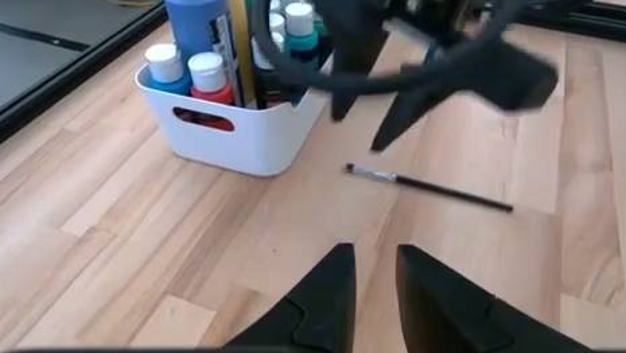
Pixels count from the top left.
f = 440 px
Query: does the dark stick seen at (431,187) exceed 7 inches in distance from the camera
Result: Yes.
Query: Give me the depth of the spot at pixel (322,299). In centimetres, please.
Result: The depth of the spot at pixel (322,299) is 7.4 centimetres.
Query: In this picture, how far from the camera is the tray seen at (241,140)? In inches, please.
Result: The tray seen at (241,140) lies at roughly 14.8 inches from the camera.
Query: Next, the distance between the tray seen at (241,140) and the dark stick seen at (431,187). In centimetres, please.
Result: The Euclidean distance from the tray seen at (241,140) to the dark stick seen at (431,187) measures 17.5 centimetres.
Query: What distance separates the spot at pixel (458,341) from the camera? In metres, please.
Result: The spot at pixel (458,341) appears at a camera distance of 0.062 metres.
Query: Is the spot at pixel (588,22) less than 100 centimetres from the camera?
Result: Yes.
